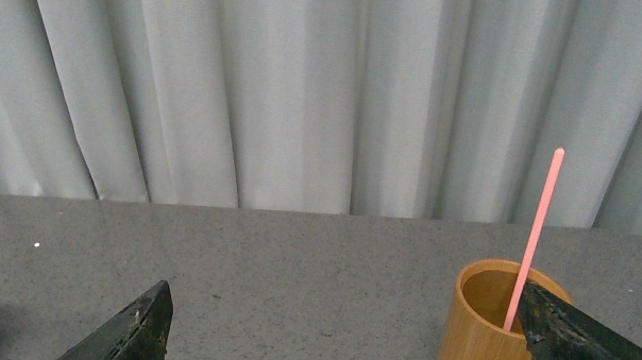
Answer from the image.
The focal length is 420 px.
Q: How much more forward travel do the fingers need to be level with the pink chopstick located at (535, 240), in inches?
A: 7 in
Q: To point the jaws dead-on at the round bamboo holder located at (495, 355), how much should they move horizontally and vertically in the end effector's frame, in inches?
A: 5 in to the right, 7 in down
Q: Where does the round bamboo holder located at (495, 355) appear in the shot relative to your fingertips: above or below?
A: below
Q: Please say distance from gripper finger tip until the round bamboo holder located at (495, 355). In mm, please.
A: 243 mm
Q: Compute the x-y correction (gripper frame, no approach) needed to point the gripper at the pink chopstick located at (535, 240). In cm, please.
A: 17 cm to the right, 12 cm down
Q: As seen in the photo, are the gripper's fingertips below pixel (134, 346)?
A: no
